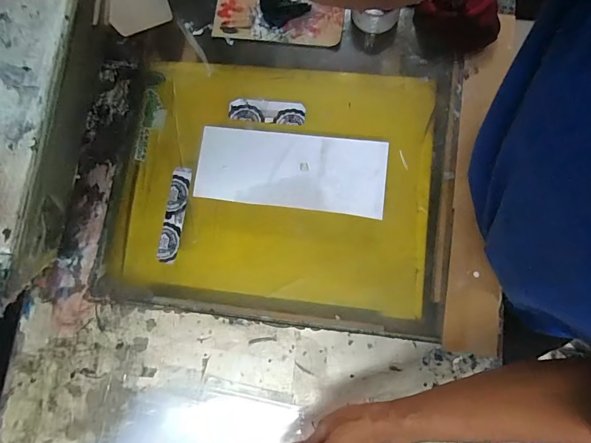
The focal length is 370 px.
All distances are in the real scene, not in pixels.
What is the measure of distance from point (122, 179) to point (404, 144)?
0.467 meters

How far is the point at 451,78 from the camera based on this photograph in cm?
56.1

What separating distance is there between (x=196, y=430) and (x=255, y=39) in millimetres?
606

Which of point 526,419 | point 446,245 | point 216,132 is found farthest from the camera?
point 216,132

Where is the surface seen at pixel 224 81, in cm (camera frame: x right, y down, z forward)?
(-12.2, -24.7, 65.0)

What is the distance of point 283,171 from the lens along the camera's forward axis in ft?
1.911

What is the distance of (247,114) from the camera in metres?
0.596

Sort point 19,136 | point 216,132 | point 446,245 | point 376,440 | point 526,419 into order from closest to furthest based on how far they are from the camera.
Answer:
point 19,136
point 526,419
point 376,440
point 446,245
point 216,132

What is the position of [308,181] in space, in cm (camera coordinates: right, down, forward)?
(2.2, -6.4, 57.7)

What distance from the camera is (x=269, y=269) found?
616 millimetres

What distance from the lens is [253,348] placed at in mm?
555

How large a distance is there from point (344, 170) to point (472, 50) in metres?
0.276

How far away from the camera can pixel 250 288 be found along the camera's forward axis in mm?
612

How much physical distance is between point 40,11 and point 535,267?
381mm

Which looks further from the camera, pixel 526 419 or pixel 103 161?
pixel 103 161

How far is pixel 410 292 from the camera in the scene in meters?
0.572

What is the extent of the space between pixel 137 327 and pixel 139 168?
0.848 ft

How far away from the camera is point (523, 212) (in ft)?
1.034

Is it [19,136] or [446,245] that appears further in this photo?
[446,245]

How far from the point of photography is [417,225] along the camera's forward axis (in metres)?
0.598

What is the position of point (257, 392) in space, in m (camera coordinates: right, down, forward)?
(-0.051, 0.244, 0.548)

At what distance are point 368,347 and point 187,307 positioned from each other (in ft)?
0.907
